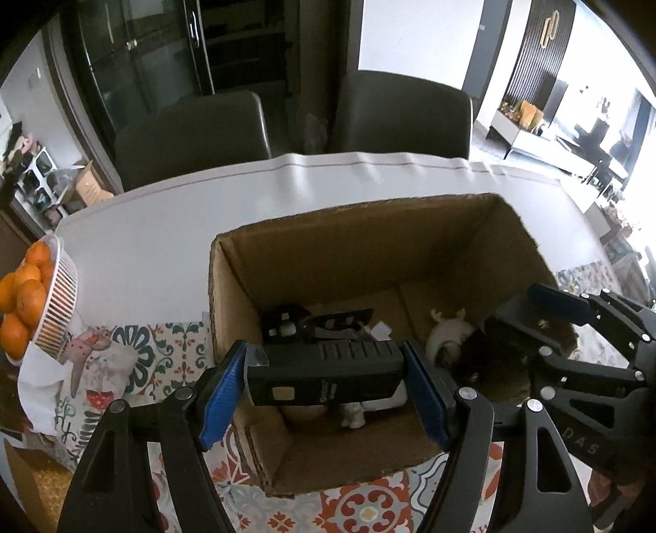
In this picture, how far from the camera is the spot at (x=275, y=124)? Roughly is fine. Around 1747 mm
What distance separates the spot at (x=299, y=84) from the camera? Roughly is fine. Around 1114 mm
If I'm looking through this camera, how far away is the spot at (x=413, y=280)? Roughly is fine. Around 287 mm
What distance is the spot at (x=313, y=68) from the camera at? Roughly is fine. Around 1008 mm
